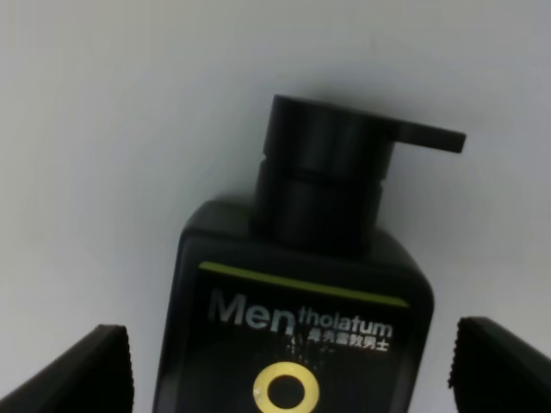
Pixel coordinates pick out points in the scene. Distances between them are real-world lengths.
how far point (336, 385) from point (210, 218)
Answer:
53 millimetres
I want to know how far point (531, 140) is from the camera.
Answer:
152 millimetres
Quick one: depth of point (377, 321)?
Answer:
126 millimetres
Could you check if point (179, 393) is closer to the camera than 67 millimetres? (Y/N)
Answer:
N
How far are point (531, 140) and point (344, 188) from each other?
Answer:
64 millimetres
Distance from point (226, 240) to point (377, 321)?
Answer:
41 millimetres
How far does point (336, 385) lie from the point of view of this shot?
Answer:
130 millimetres
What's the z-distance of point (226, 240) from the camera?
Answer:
127 millimetres
